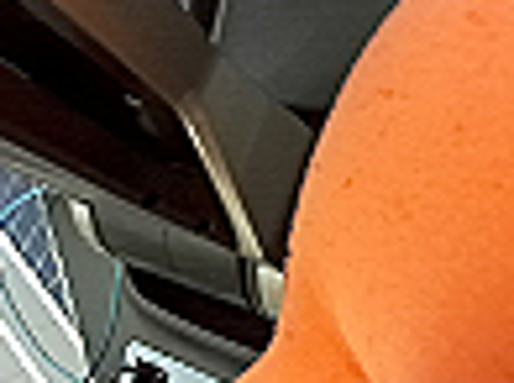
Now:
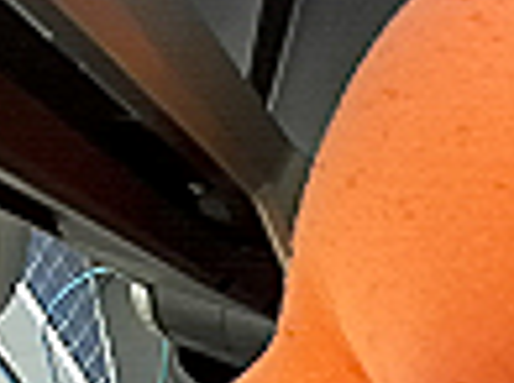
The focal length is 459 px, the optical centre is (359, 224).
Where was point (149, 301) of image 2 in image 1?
[90, 218]
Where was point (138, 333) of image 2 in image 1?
[88, 255]
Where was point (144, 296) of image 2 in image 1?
[85, 214]
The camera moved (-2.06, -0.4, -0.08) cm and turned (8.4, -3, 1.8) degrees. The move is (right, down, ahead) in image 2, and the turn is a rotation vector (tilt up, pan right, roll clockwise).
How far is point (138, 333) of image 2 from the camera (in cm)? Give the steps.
Same point in image 1: (88, 255)
Lens distortion: small
Corrected for the turn = (88, 255) rotated by (-8.4, 3, -1.8) degrees = (116, 330)
Shift in x = 116 - 138 = -22 px
Pixels from centre = 116 - 359 = -243 px
Depth = (focal length × move right - pixels from centre × move ahead) / shift = (459 × (-2.06) - (-243) × (-0.08)) / (-22) = (-945.54 - 19.44) / (-22) = -964.98 / (-22) = 43.9 cm
